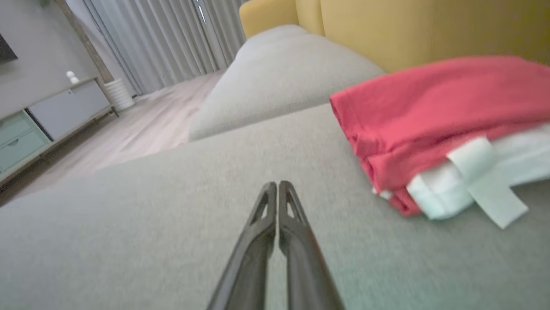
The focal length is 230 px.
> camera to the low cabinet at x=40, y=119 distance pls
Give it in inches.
72.6 in
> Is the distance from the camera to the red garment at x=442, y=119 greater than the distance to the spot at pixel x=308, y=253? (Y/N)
Y
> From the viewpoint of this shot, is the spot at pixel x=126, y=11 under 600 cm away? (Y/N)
Y
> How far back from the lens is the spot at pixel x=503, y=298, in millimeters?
110 mm
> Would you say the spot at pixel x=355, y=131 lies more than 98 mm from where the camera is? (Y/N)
Y
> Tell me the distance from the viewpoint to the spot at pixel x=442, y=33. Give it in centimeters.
45.2 cm
